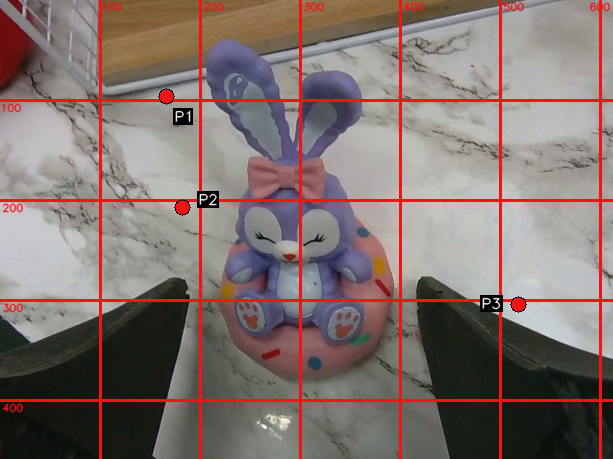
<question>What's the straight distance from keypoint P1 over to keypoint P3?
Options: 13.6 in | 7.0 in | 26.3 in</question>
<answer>7.0 in</answer>
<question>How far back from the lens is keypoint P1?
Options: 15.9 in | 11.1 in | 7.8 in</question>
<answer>7.8 in</answer>
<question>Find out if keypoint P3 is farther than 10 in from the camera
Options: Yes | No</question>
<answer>No</answer>
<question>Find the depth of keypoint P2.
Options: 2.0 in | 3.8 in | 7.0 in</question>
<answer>7.0 in</answer>
